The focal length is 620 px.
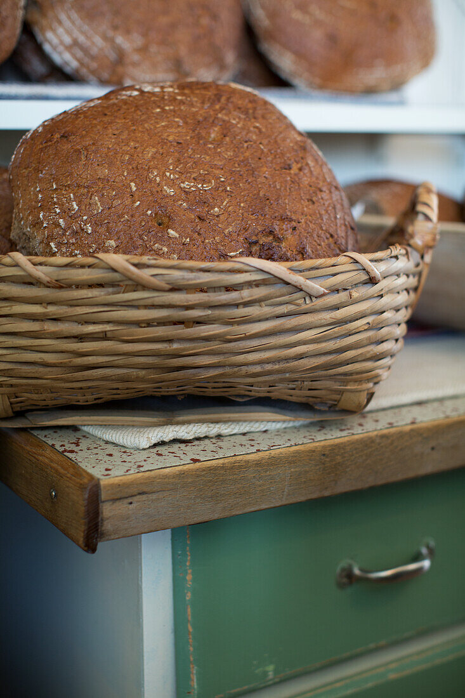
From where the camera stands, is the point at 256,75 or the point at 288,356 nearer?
the point at 288,356

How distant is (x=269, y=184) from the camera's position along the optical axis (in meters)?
0.60

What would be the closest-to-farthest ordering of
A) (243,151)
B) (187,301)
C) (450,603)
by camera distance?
(187,301)
(243,151)
(450,603)

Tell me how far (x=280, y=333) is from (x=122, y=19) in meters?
0.67

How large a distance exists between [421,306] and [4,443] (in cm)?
73

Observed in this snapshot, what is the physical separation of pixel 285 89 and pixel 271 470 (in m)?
0.78

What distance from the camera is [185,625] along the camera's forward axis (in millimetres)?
578

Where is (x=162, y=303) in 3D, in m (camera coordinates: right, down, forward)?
(-0.06, -0.04, 0.51)

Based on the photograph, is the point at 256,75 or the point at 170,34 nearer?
the point at 170,34

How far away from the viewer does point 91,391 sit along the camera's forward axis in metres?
0.57

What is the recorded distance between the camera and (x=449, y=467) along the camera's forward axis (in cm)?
72

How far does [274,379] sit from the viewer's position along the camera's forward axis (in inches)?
22.9

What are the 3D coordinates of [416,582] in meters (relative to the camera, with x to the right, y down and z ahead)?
(0.22, 0.28, 0.74)

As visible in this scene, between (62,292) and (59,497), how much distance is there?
6.9 inches

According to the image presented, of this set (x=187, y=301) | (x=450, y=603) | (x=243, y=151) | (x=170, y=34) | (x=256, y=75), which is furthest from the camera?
(x=256, y=75)

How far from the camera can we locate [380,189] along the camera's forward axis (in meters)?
1.29

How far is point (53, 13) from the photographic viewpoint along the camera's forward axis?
919 millimetres

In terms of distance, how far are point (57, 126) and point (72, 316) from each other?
0.23 metres

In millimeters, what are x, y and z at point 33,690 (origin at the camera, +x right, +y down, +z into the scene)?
(-257, 440, 796)

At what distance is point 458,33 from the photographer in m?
1.71

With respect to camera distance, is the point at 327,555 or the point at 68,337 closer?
the point at 68,337

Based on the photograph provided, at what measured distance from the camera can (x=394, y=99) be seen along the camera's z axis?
47.1 inches

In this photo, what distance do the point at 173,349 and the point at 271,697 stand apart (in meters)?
0.39
